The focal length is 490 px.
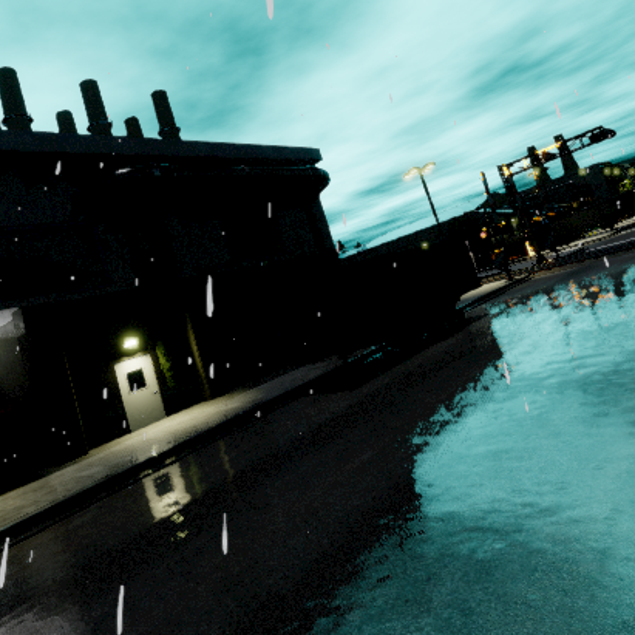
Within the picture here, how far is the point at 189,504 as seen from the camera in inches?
355

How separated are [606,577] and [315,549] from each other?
2.93m

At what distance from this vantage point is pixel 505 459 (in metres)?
7.41

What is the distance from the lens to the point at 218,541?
7.19m

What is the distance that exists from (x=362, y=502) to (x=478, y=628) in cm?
289

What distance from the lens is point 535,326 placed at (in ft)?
55.3

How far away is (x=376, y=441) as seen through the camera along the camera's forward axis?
9.72 m

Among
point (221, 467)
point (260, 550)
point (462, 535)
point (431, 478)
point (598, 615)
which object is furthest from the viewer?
point (221, 467)

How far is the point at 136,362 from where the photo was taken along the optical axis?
17.6 m

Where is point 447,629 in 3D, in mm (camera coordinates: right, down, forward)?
(964, 2425, 4473)

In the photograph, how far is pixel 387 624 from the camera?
469 centimetres

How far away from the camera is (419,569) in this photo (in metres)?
5.37

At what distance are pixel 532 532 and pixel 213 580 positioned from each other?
3.52m

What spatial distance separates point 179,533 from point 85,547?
1.85 meters

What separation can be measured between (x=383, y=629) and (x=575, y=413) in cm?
519

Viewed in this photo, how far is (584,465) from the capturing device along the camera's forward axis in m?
6.65

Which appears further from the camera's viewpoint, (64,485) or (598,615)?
(64,485)

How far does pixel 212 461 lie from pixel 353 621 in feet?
23.6

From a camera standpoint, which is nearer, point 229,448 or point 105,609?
point 105,609

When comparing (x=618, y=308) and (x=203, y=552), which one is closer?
(x=203, y=552)

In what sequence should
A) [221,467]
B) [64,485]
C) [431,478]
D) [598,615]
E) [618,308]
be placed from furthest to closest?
[618,308], [64,485], [221,467], [431,478], [598,615]

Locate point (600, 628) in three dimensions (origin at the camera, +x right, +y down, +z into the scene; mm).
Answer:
(1933, 2142, 4139)

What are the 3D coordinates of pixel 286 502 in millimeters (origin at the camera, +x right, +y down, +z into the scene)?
(-552, 2743, 7922)
